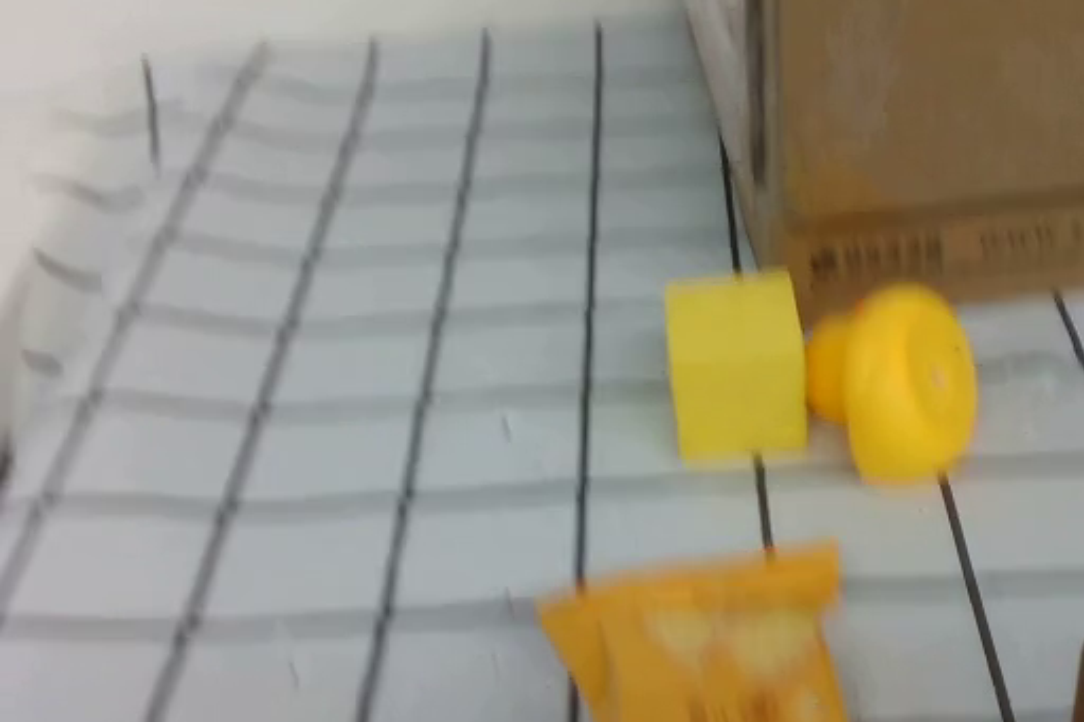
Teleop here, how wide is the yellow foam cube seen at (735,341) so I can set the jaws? My estimate is 35 millimetres.
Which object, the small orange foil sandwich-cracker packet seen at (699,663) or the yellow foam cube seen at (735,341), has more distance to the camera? The yellow foam cube is further away.
